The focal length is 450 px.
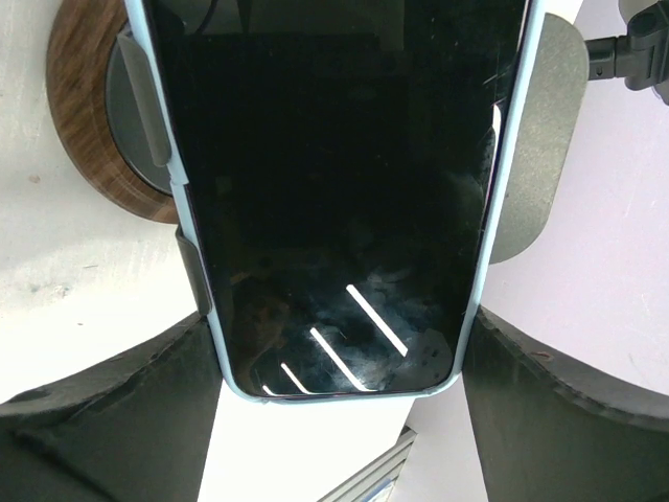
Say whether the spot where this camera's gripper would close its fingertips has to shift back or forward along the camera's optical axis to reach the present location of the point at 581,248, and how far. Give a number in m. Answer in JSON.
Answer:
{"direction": "forward", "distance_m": 0.326}

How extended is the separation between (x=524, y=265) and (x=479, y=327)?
1.401ft

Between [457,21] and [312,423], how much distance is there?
30.8cm

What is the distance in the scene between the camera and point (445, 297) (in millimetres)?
117

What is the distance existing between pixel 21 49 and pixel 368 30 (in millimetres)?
98

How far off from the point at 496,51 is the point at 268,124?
0.047 m

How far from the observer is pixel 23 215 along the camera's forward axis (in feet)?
0.452

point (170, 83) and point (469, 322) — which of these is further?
point (469, 322)

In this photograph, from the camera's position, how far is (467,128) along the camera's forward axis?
93 mm

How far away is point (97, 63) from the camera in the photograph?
13.0 cm

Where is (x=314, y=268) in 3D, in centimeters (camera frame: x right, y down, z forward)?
(-0.5, 0.4, 11.3)

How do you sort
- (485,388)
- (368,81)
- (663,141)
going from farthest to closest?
1. (663,141)
2. (485,388)
3. (368,81)

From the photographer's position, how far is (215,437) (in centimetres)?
25.4

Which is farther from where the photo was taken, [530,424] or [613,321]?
[613,321]

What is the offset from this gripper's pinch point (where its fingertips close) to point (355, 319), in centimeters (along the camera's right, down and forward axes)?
(0.2, -0.1, -2.8)

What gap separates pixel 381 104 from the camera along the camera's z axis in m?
0.091

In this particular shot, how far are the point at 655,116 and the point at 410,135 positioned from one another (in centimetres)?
46.5

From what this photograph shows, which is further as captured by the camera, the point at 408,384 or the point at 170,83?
the point at 408,384

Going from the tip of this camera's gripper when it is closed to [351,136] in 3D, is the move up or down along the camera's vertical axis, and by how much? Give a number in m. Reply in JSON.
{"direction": "up", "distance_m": 0.043}

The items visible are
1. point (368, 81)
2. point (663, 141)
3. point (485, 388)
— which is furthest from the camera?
point (663, 141)

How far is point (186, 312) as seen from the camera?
0.201 m

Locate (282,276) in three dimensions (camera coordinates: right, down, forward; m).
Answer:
(-0.013, 0.006, 0.114)

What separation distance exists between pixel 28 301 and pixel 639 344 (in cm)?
51.0

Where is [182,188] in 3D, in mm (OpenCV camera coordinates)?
(-34, -14, 102)

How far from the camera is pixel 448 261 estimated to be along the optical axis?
0.111 metres

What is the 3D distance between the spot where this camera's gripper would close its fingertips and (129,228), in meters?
0.084

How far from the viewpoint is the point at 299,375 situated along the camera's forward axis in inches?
5.17
